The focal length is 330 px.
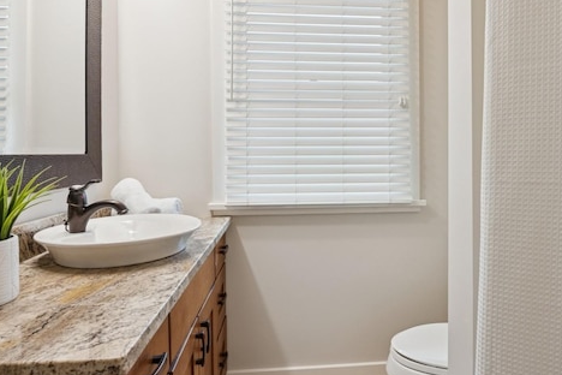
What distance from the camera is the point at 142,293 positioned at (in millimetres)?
770

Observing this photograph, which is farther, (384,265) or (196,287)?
(384,265)

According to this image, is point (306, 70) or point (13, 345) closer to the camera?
point (13, 345)

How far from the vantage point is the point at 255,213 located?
1.72m

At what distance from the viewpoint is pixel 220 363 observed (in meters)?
1.54

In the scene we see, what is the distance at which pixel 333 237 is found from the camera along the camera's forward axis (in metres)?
1.74

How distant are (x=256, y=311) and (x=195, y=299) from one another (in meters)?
0.78

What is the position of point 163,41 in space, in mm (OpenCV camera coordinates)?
(-582, -738, 1699)

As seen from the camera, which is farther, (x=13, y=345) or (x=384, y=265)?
(x=384, y=265)

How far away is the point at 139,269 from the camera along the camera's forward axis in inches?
36.8

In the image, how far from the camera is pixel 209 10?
1.68 metres

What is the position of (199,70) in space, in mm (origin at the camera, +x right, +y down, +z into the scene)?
(-405, -598, 1707)

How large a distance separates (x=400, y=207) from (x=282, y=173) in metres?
0.64

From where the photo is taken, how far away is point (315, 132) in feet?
5.61

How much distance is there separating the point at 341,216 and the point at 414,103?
28.3 inches

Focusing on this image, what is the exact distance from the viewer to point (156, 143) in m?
1.73

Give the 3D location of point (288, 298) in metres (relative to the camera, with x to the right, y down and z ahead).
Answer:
(0.05, 0.57, 1.76)

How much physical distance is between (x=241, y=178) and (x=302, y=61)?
67 cm

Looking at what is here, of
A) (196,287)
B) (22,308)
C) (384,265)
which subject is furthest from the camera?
(384,265)

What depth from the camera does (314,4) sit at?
1.66 metres

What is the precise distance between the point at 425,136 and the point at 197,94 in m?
1.22

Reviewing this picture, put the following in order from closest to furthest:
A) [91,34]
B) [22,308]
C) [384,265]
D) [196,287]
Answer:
[22,308] → [196,287] → [91,34] → [384,265]

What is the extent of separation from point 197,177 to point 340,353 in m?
1.18
